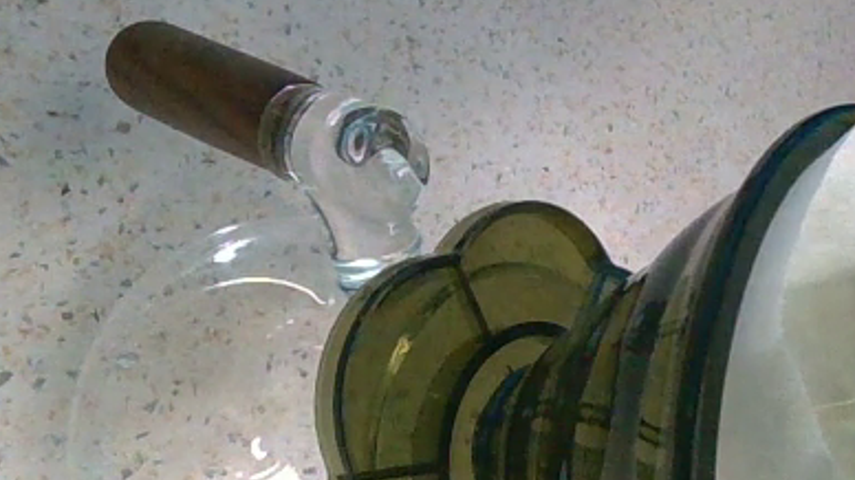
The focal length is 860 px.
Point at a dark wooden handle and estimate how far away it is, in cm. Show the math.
Position in the image: (239, 102)
Edges: (188, 134), (225, 46)
Span in pixels = √((225 − 188)² + (134 − 46)²) = 95 px
Actual span ≈ 2.0 cm
Depth = focal length × actual span ÷ span in pixels = 860 × 2.0 ÷ 95 = 18.1 cm
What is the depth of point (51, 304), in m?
0.212
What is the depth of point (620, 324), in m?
0.115
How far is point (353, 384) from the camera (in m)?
0.142
